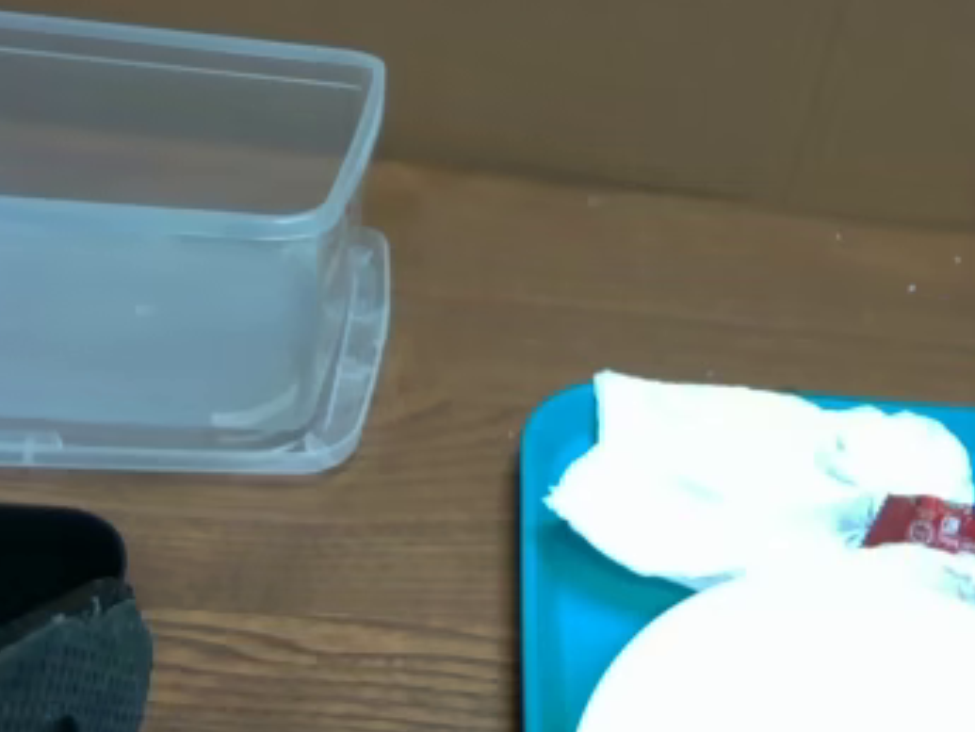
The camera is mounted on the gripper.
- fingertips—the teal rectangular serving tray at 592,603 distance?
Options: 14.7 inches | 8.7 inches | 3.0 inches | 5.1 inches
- 8.7 inches
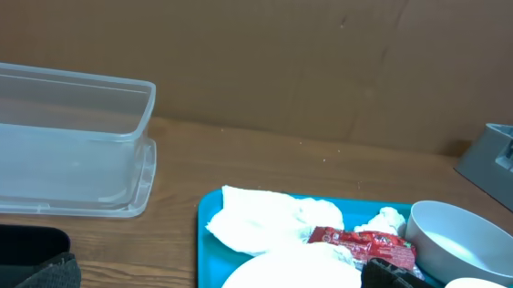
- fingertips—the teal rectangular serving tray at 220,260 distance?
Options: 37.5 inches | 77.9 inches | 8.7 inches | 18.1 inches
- 8.7 inches
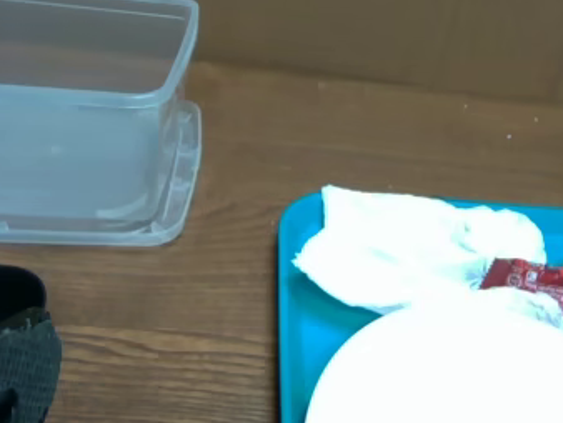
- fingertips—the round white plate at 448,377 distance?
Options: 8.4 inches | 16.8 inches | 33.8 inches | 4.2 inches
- 8.4 inches
